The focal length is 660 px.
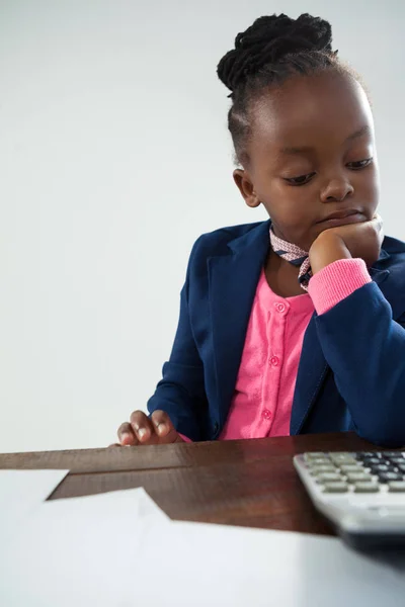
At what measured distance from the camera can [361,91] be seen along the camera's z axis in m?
0.81

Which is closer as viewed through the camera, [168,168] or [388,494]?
[388,494]

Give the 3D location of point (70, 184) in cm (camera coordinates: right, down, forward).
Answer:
(-38, -35, 190)

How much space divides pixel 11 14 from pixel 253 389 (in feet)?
5.06

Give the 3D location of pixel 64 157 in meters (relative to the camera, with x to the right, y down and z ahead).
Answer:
(-0.40, -0.42, 1.90)

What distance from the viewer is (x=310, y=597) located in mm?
289

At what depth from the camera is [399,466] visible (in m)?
0.43

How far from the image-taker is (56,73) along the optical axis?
190 cm

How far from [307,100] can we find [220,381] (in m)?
0.37

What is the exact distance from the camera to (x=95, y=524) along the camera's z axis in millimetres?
394

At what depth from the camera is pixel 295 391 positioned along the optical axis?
2.51 feet

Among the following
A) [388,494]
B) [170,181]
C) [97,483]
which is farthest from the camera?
[170,181]

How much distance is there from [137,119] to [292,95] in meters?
1.16

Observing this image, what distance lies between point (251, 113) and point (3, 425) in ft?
4.63

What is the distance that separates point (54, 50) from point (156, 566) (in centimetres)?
185

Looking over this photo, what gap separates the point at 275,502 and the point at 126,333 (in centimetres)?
153

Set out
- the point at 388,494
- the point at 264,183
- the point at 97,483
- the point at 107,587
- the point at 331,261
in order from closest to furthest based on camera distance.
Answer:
the point at 107,587 → the point at 388,494 → the point at 97,483 → the point at 331,261 → the point at 264,183

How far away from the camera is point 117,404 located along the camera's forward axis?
193 centimetres

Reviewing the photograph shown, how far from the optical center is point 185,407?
0.92 m

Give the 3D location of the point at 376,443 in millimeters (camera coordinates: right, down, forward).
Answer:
(157, 127, 594)

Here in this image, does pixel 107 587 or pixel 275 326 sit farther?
pixel 275 326

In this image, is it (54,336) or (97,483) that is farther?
(54,336)

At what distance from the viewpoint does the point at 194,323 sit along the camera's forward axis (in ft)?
3.07
